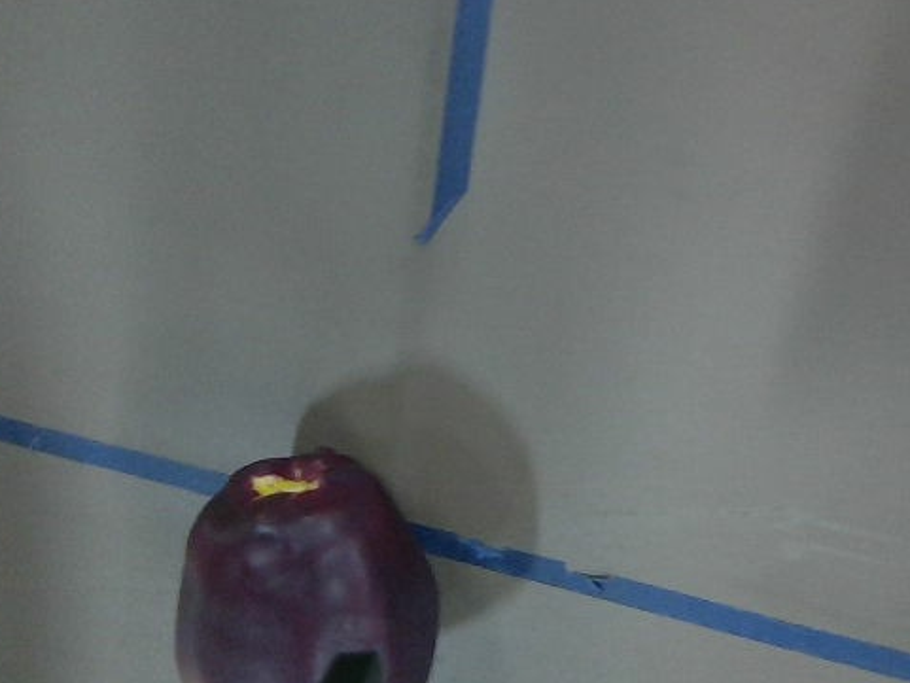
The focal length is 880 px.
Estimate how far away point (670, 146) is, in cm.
23.9
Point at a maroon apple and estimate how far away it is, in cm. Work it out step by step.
Location: (305, 570)
Edge pixels: (177, 632), (431, 570)
Size in the image = √((431 − 177)² + (632 − 570)²) = 261 px
Real size ≈ 7.7 cm
Depth = focal length × real size / size in the image = 880 × 7.7 / 261 = 26.0 cm
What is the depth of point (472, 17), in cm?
23.9
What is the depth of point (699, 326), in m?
0.253
